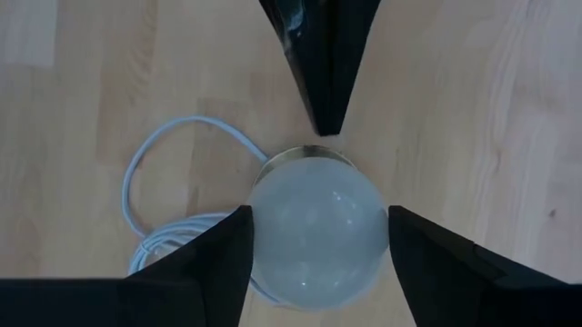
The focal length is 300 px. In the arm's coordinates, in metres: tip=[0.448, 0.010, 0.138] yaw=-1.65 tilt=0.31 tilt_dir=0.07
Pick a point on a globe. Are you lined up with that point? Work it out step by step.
Globe: at (316, 238)
Where the gripper would land: (321, 215)
Error right in the image ≈ -0.002 m
Error up in the image ≈ -0.005 m
Image right, in the arm's axes = (cos(yaw), sin(yaw)) = (cos(-1.65), sin(-1.65)) = (-0.079, -0.997)
Image up, in the arm's axes = (-sin(yaw), cos(yaw)) = (0.997, -0.079)
Move = error right × image right + error up × image up = -0.002 × (-0.079, -0.997) + (-0.005) × (0.997, -0.079) = (-0.005, 0.002) m
Target = tip + move = (0.448, 0.010) + (-0.005, 0.002) = (0.443, 0.012) m
Length of the move = √((-0.005)² + 0.002²) = 0.005 m
Lined up (within 0.02 m)? 0.005 < 0.02, so yes
